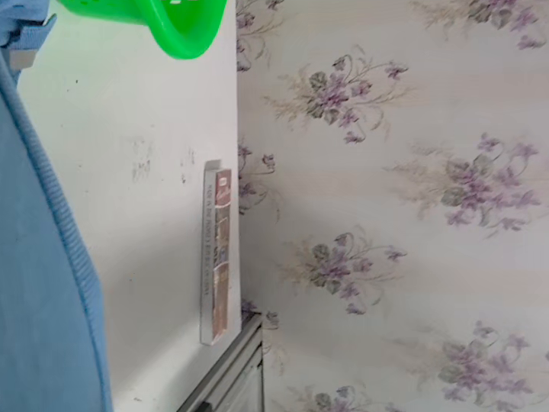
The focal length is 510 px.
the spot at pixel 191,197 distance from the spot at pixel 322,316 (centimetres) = 36.3
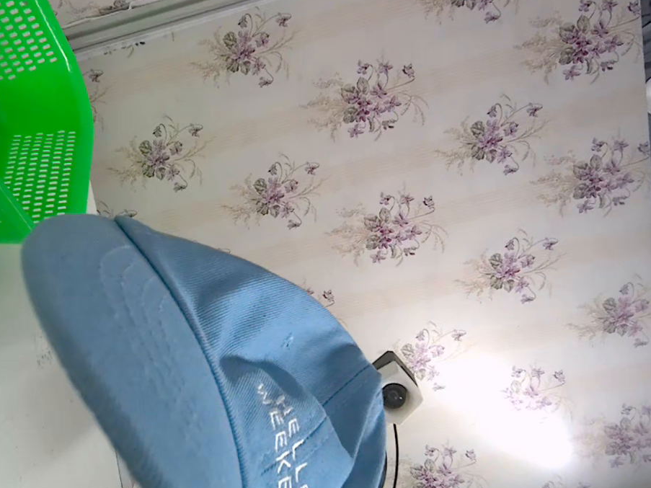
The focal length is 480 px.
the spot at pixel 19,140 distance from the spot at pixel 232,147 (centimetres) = 41.4
